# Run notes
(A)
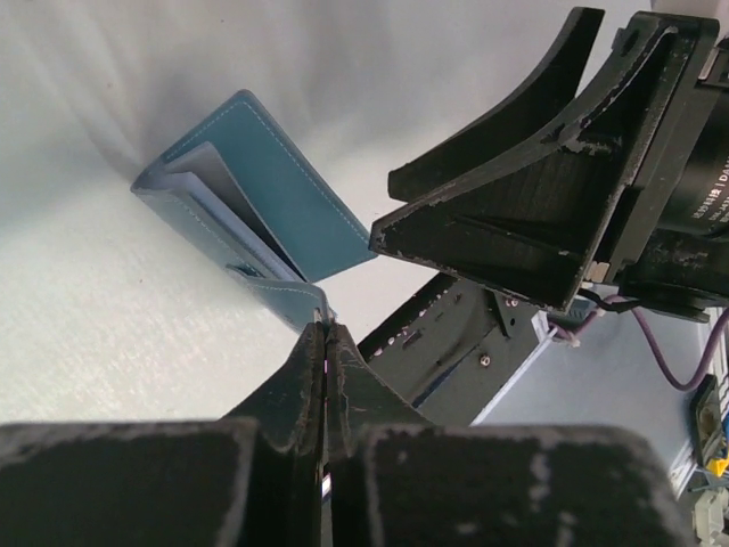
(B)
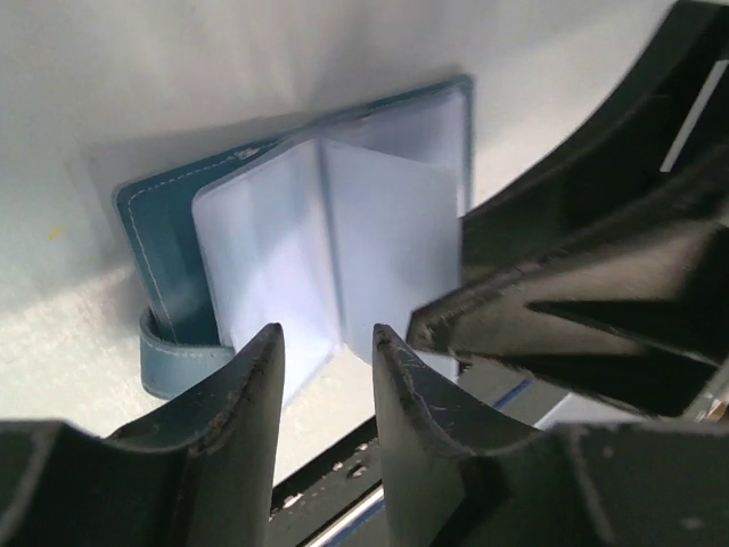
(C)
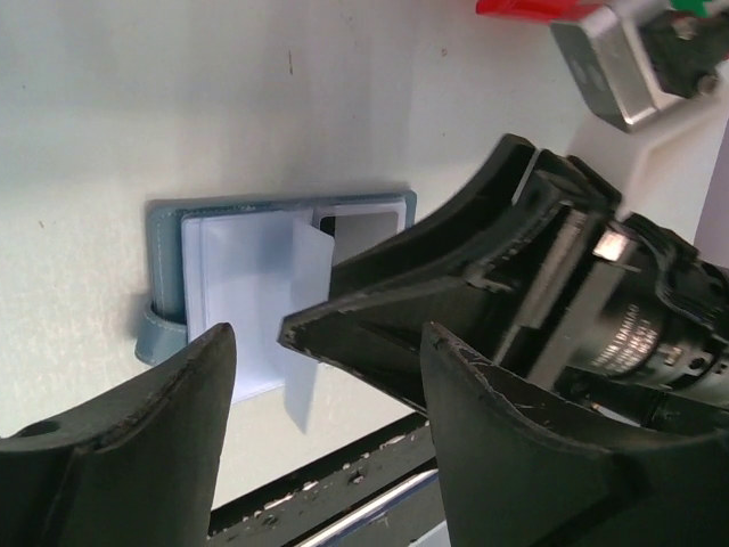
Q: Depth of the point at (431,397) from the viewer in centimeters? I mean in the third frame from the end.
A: 37.7 cm.
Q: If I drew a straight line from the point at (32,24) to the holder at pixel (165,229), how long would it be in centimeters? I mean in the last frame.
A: 8.5 cm.
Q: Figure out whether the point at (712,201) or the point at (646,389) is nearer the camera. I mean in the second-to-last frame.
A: The point at (712,201).
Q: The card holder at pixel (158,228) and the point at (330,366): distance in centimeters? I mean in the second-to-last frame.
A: 11.5 cm.
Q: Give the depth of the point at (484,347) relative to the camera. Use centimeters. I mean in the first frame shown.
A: 40.6 cm.
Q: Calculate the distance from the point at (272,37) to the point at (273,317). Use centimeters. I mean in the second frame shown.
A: 9.9 cm.
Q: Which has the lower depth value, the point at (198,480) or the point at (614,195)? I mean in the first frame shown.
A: The point at (198,480).
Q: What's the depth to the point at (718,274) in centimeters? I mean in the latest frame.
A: 19.7 cm.
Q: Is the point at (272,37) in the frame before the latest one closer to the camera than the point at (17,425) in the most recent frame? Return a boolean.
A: True
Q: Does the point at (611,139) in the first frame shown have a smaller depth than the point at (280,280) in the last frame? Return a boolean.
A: True
